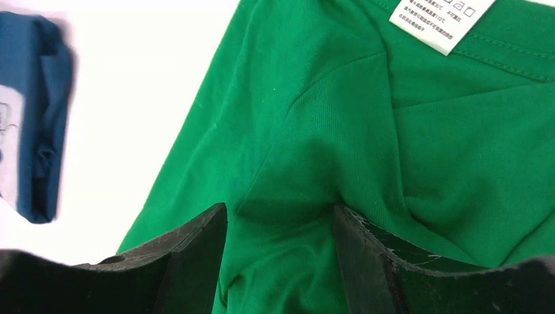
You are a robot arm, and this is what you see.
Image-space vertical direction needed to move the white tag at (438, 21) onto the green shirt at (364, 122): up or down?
down
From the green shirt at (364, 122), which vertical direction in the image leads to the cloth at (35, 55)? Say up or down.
up
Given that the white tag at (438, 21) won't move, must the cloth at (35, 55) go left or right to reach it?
right
